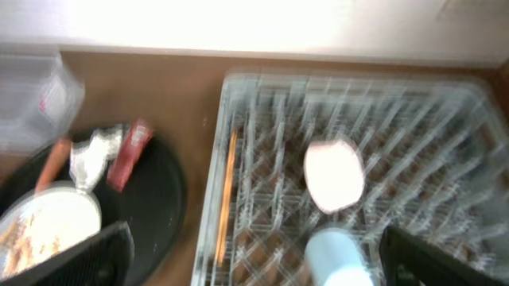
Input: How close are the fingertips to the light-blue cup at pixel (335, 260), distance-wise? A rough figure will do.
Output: Approximately 27cm.
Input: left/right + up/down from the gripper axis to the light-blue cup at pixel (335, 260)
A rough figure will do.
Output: 10cm to the right / 20cm down.
